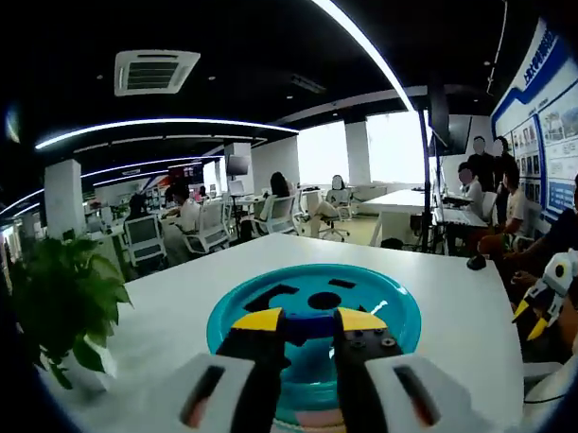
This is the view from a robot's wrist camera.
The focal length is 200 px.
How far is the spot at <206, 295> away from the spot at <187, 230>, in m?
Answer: 2.01
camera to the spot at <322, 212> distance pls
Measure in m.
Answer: 3.16
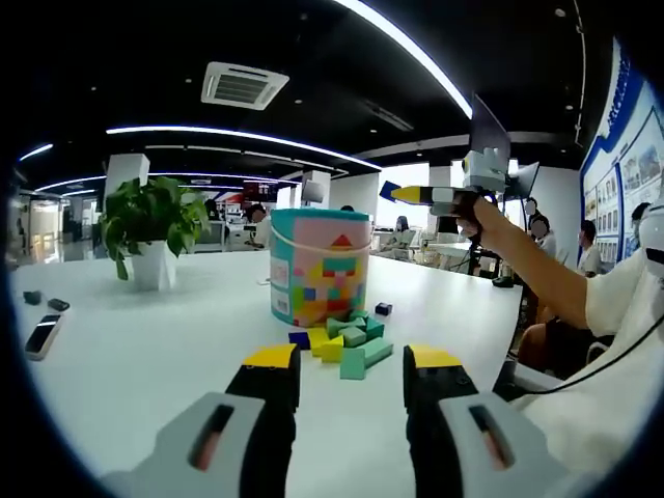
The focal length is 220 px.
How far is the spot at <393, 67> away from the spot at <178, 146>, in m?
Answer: 4.80
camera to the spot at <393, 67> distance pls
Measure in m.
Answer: 1.90
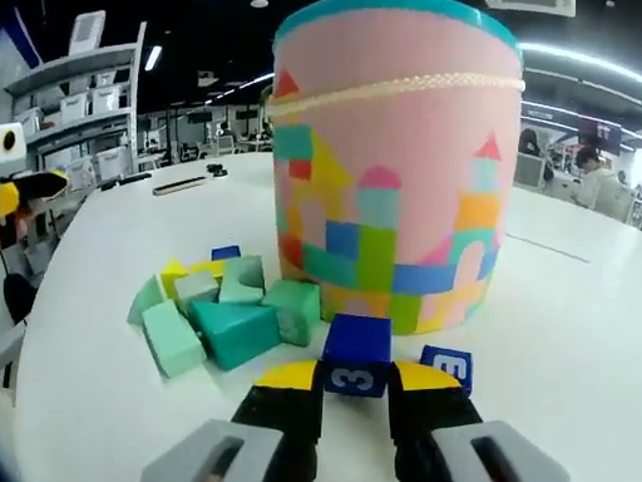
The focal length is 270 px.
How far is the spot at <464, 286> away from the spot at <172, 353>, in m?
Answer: 0.18
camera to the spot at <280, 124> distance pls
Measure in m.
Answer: 0.15
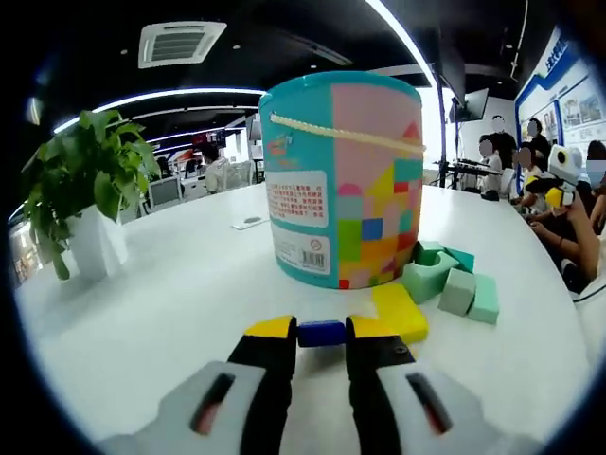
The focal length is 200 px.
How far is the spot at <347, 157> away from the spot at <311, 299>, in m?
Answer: 0.13
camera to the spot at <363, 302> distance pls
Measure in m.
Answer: 0.17
